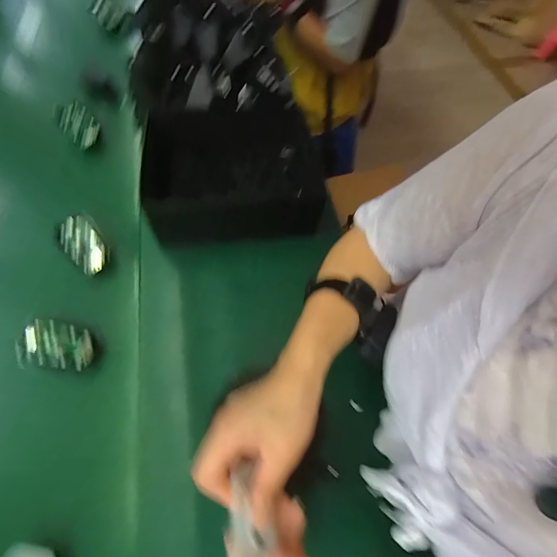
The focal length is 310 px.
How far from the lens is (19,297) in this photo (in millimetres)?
1717

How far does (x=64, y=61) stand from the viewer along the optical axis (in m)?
1.20

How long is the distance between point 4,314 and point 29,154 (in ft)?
2.84

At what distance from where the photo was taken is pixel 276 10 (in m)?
0.70

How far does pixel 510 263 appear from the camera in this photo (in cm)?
16.5

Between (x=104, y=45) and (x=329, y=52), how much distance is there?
100.2 cm

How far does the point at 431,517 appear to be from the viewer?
196 mm

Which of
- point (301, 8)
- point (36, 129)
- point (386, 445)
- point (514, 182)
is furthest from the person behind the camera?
point (36, 129)

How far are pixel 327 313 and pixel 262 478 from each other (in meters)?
0.14

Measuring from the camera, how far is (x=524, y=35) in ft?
5.99

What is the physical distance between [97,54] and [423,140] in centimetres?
163.3

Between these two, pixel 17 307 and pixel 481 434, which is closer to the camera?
pixel 481 434

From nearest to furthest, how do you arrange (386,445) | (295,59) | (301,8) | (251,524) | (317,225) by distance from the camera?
(251,524) < (386,445) < (317,225) < (301,8) < (295,59)

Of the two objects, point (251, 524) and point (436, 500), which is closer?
point (436, 500)

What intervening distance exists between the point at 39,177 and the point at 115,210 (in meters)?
0.38

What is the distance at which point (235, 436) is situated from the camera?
0.729 ft

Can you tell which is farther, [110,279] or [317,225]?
[110,279]

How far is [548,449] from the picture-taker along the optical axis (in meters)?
0.16

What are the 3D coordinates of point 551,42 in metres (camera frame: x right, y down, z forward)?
(1.386, -1.202, 1.553)

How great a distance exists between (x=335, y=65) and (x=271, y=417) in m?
0.85

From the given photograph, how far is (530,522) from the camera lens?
162 millimetres

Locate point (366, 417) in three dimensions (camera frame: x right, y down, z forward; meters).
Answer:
(0.102, 0.160, 0.352)

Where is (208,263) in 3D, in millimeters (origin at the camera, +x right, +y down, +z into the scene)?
(-104, -23, 450)
